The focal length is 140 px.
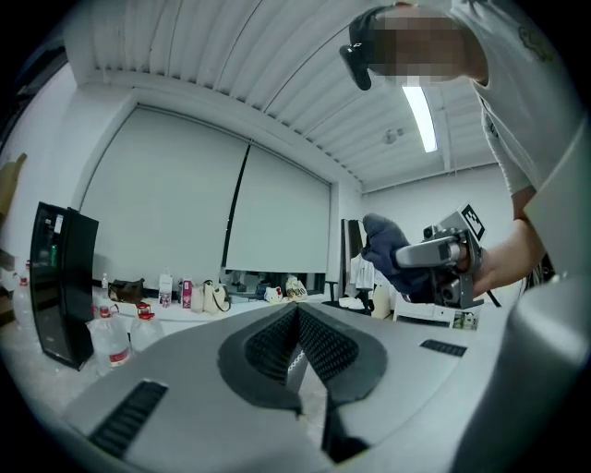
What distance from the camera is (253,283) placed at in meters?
1.90

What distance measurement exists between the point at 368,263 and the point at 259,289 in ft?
5.26

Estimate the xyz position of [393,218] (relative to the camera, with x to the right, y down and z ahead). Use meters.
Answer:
(2.148, -0.394, 2.720)

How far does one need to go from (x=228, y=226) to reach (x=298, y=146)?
5.462 ft

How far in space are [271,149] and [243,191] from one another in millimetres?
909

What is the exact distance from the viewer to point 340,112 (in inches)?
59.35

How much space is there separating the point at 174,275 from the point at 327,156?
3014 millimetres

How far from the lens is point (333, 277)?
2490mm

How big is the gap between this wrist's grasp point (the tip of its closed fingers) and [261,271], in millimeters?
1802

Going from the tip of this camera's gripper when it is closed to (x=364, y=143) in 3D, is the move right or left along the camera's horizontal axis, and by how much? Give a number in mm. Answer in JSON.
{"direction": "right", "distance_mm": 1145}

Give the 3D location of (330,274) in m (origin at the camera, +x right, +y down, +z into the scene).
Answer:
(0.630, 0.737, 2.557)

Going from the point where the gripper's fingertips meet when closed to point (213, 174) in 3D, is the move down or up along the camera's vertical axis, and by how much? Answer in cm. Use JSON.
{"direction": "up", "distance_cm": 83.1}

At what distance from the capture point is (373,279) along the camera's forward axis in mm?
1661

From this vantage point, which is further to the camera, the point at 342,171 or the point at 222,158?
the point at 342,171

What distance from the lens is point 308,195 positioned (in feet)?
8.08

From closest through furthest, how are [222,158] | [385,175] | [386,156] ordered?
[222,158], [386,156], [385,175]

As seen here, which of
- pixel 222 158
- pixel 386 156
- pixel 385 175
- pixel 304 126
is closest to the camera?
pixel 222 158

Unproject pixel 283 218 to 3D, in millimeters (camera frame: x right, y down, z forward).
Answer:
(-211, -268, 2084)

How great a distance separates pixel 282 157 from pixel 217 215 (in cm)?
140.3

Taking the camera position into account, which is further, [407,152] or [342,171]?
[342,171]

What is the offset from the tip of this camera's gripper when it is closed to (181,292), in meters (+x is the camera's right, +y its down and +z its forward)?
(-1.163, 0.510, 0.993)

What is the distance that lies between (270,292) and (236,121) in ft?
7.78

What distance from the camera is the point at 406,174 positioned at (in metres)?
2.40

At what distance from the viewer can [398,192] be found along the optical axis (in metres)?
2.69

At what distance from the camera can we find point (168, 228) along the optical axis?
1.18m

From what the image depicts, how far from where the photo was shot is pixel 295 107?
1.53m

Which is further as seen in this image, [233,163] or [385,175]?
[385,175]
